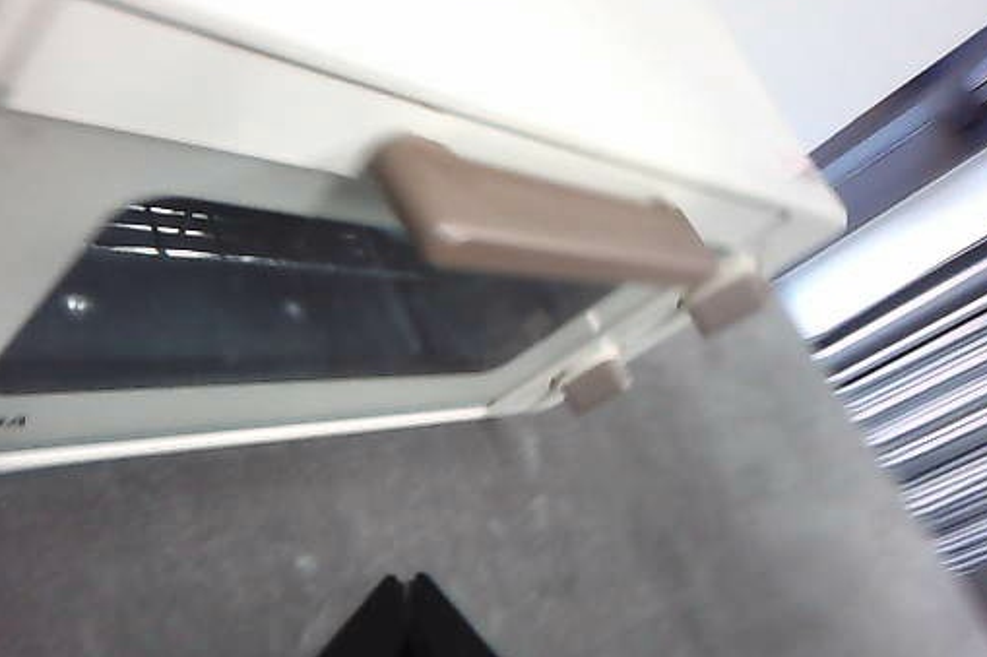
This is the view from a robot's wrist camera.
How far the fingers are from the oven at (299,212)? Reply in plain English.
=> The gap between the jaw tips and the oven at (299,212) is about 10.8 cm.
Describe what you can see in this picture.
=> A white oven-like appliance with a dark window and a brown handle is seen at a tilt above a grey surface, with black gripper tips at the bottom edge and shiny ridged metal on the right.
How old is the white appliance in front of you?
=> I can't tell its age from this photo.
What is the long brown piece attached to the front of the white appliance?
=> A handle
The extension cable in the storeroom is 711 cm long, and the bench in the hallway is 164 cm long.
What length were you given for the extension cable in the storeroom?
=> The extension cable in the storeroom is 711 cm long.
